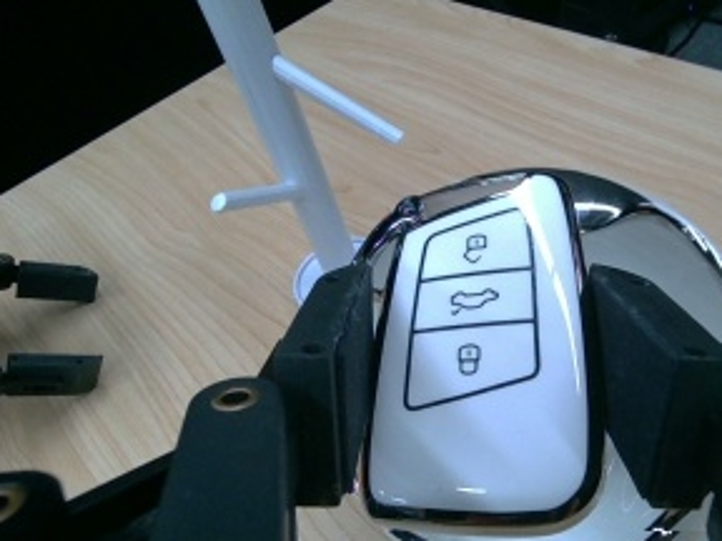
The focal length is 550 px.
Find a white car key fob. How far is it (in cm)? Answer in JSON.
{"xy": [485, 434], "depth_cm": 9.0}
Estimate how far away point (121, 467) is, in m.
0.261
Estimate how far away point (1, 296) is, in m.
0.351
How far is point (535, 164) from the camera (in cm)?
34.7
